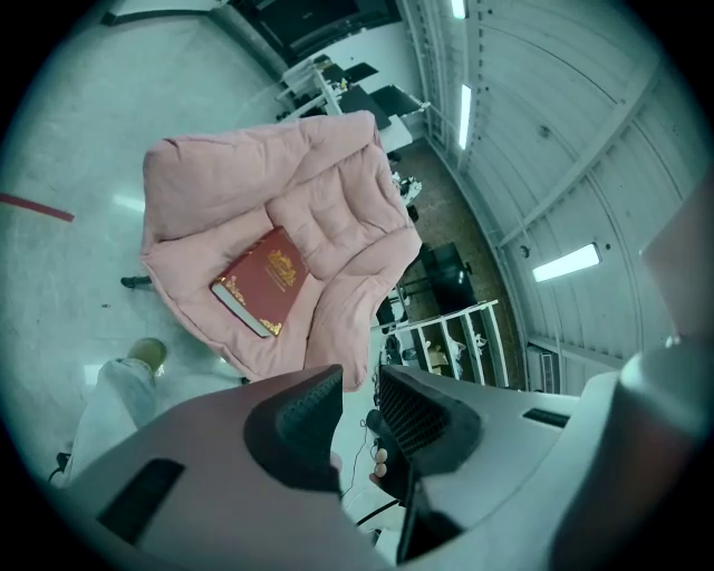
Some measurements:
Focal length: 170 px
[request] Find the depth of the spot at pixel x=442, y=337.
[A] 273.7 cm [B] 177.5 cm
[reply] [A]
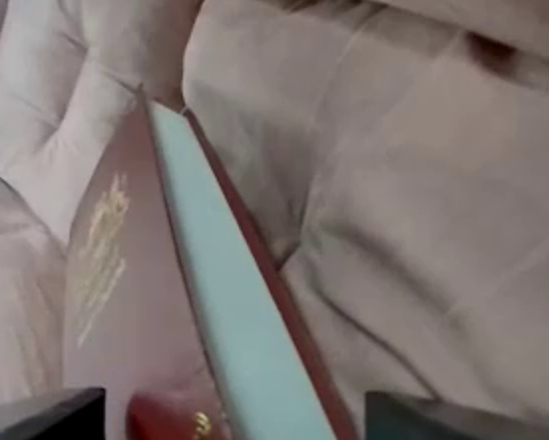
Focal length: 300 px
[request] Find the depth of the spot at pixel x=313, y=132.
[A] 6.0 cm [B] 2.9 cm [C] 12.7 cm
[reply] [C]
